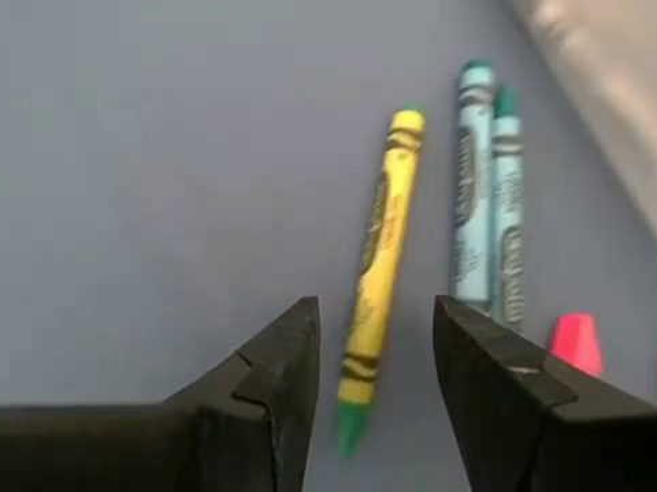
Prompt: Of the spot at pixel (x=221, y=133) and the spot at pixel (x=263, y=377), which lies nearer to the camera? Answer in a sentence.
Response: Between the spot at pixel (x=221, y=133) and the spot at pixel (x=263, y=377), the one that comes first in depth is the spot at pixel (x=263, y=377).

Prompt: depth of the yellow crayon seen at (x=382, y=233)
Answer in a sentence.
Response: From where the picture was taken, the yellow crayon seen at (x=382, y=233) is about 11.5 centimeters away.

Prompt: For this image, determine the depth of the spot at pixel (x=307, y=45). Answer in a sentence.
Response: Looking through the camera, the spot at pixel (x=307, y=45) is about 12.8 centimeters away.

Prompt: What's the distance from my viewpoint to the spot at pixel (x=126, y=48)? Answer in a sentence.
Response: From where the picture was taken, the spot at pixel (x=126, y=48) is about 12.2 centimeters away.

